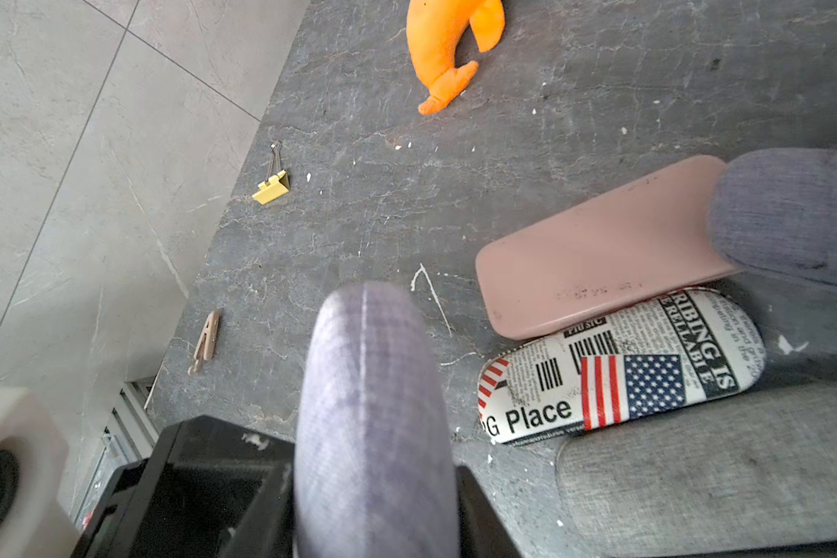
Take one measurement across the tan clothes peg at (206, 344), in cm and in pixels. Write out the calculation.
Real span: about 8.0 cm
Endpoints: (199, 369), (218, 309)
Span in the image = sqrt((218 - 199)^2 + (369 - 309)^2) = 63 px
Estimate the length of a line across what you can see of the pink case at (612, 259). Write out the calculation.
Real span: about 7.0 cm
Endpoints: (593, 198), (627, 305)
Span in the image = sqrt((627 - 593)^2 + (305 - 198)^2) = 112 px
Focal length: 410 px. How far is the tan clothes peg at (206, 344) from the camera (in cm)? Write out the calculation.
Depth = focal length * real span / span in the image = 410 * 8.0 / 63 = 52.1 cm
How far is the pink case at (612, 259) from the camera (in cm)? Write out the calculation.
Depth = focal length * real span / span in the image = 410 * 7.0 / 112 = 25.6 cm
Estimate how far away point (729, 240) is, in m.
0.209
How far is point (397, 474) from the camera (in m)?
0.068
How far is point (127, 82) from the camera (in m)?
0.526
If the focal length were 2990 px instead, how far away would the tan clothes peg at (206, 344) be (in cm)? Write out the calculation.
Depth = focal length * real span / span in the image = 2990 * 8.0 / 63 = 379.7 cm
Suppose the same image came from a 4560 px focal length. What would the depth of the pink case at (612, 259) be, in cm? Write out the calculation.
Depth = focal length * real span / span in the image = 4560 * 7.0 / 112 = 285.0 cm
